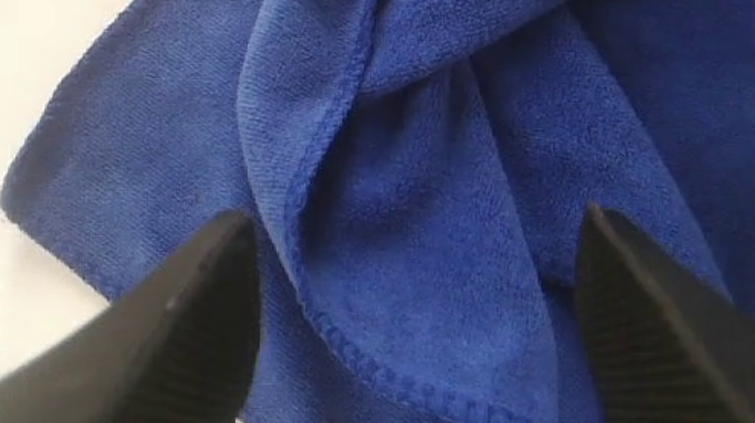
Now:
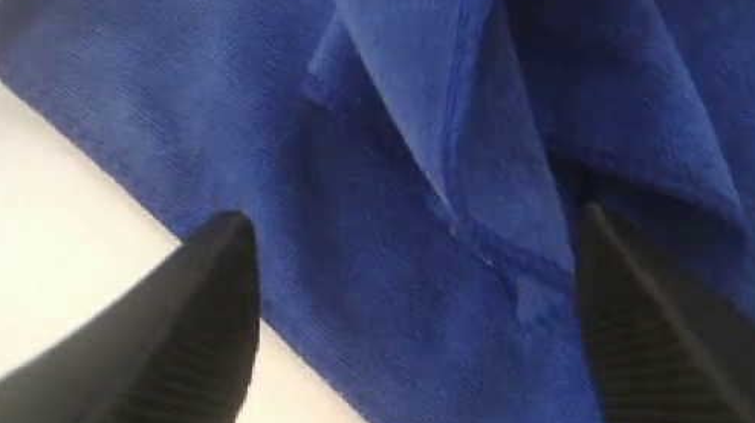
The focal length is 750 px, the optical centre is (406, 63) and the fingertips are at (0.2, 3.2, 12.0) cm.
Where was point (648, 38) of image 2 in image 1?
[633, 152]
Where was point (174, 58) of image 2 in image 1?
[186, 201]
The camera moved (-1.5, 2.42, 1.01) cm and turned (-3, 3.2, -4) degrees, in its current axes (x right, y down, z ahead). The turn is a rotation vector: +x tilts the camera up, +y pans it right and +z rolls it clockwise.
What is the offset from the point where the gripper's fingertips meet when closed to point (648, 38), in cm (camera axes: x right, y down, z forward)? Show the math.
Match in image 1: (633, 152)
Lens distortion: small
Without the rotation = (633, 152) rotated by (3, -3.2, 4) degrees = (582, 125)
Parallax in y = 125 - 38 = 87 px
Pixels from centre = 125 - 63 = 62 px
Depth = (focal length · move down - pixels from centre · move ahead) / parallax = (750 · 2.42 - 62 · 1.01) / 87 = (1815 - 62.62) / 87 = 1752.38 / 87 = 20.1 cm
Right of the camera = (x - centre x) · depth / focal length = (648 - 406) · 20.1 / 750 = 6.5 cm
Down from the camera = (y - centre y) · depth / focal length = (38 - 63) · 20.1 / 750 = -0.7 cm
Offset = (right, down, depth) - fingertips = (6.5, -0.7, 20.1) - (0.2, 3.2, 12.0) = (6.3, -3.9, 8.1) cm
Between the fingers? no
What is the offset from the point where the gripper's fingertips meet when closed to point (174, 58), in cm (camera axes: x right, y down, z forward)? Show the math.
Match in image 1: (186, 201)
Lens distortion: small
Without the rotation = (186, 201) rotated by (3, -3.2, 4) degrees = (134, 146)
Parallax in y = 146 - 58 = 88 px
Pixels from centre = 146 - 63 = 83 px
Depth = (focal length · move down - pixels from centre · move ahead) / parallax = (750 · 2.42 - 83 · 1.01) / 88 = (1815 - 83.83) / 88 = 1731.17 / 88 = 19.7 cm
Right of the camera = (x - centre x) · depth / focal length = (174 - 406) · 19.7 / 750 = -6.1 cm
Down from the camera = (y - centre y) · depth / focal length = (58 - 63) · 19.7 / 750 = -0.1 cm
Offset = (right, down, depth) - fingertips = (-6.1, -0.1, 19.7) - (0.2, 3.2, 12.0) = (-6.3, -3.3, 7.7) cm
Between the fingers? no
